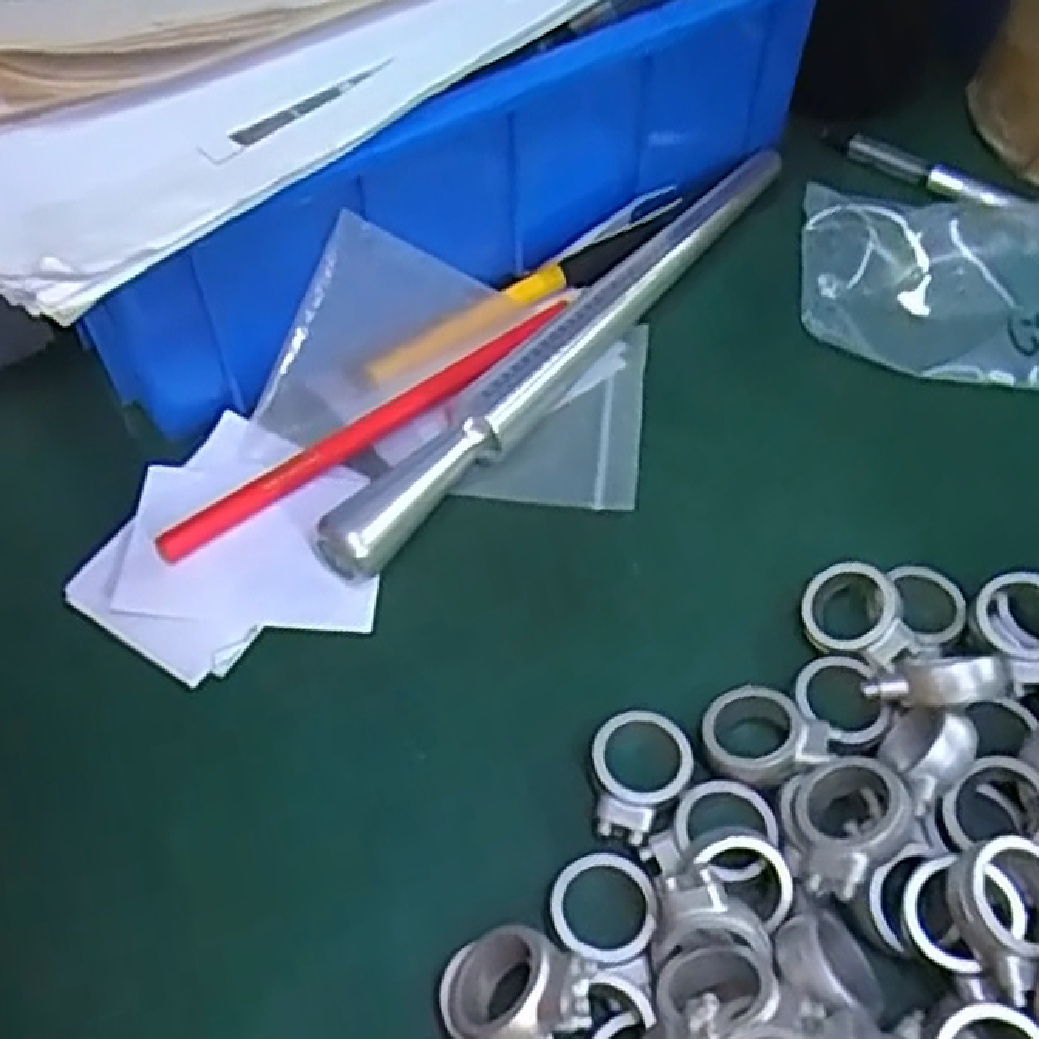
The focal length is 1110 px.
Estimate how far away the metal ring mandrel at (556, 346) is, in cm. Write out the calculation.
Edges: (327, 564), (780, 159)
True size ≈ 20.2 cm
Apparent size = √((780 − 327)² + (564 − 159)²) = 608 px
Depth = focal length × true size / apparent size = 1110 × 20.2 / 608 = 36.9 cm
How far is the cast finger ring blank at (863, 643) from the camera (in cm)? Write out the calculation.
Edges: (799, 615), (903, 615)
True size ≈ 2.9 cm
Apparent size = 903 − 799 = 104 px
Depth = focal length × true size / apparent size = 1110 × 2.9 / 104 = 31.0 cm
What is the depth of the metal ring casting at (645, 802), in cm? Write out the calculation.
Edges: (638, 709), (638, 846)
True size ≈ 3.5 cm
Apparent size = 846 − 709 = 137 px
Depth = focal length × true size / apparent size = 1110 × 3.5 / 137 = 28.4 cm
